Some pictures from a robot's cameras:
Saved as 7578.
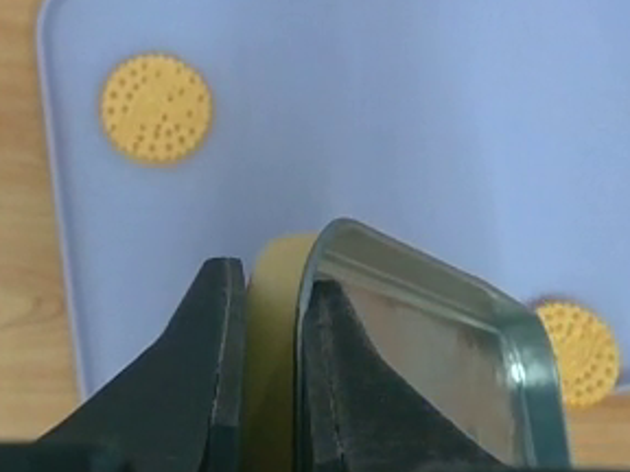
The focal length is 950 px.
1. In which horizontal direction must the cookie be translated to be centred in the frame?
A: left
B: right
B
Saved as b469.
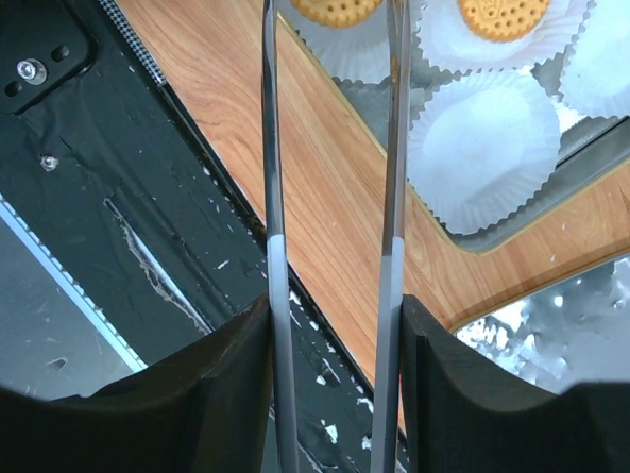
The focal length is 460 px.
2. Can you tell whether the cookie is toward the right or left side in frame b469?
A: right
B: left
A
